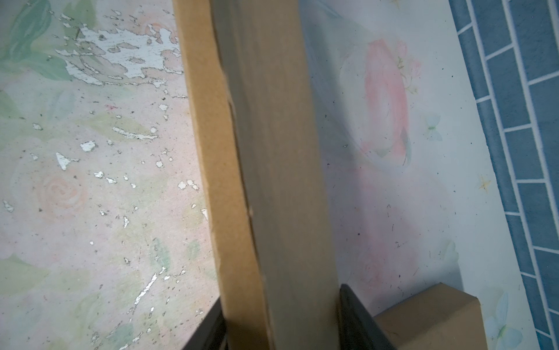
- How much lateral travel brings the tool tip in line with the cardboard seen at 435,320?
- right 19.8 centimetres
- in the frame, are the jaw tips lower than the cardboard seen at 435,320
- no
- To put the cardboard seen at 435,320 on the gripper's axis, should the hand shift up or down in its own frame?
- down
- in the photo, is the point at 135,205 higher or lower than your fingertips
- higher
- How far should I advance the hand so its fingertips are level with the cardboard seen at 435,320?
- about 9.0 centimetres
